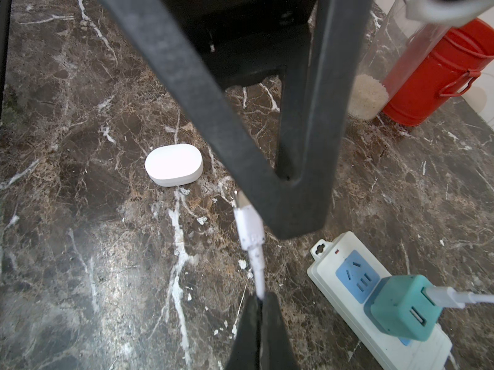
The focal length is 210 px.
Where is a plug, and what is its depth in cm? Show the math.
Position in the image: (401, 311)
Endpoints: (390, 335), (419, 275)
Apparent size = sqrt((419 - 390)**2 + (335 - 275)**2) = 67 px
Real size ~ 5.1 cm
Distance = focal length * real size / apparent size = 210 * 5.1 / 67 = 16.0 cm
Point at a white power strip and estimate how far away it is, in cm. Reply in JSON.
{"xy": [413, 357], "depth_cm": 18.3}
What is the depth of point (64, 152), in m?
0.243
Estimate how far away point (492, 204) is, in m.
0.304
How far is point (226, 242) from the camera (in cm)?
22.8
